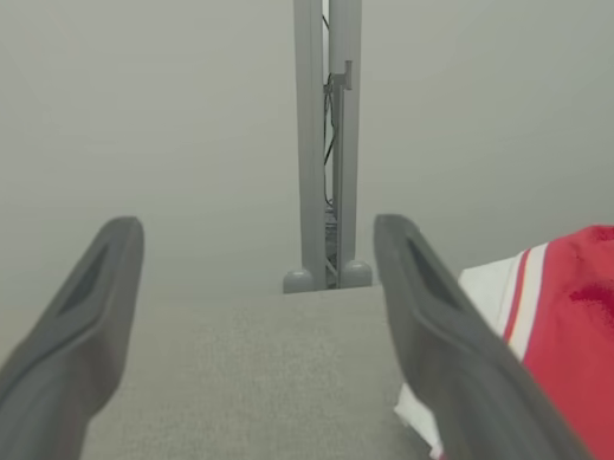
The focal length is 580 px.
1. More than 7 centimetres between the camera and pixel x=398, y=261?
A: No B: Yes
B
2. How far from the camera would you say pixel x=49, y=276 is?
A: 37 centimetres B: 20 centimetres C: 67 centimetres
C
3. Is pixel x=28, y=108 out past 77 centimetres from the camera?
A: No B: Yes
A
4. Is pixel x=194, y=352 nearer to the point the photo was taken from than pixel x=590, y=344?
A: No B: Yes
A
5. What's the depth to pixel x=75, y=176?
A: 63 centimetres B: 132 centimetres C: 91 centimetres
A
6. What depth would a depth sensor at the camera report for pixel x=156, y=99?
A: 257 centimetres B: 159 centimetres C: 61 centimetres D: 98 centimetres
C
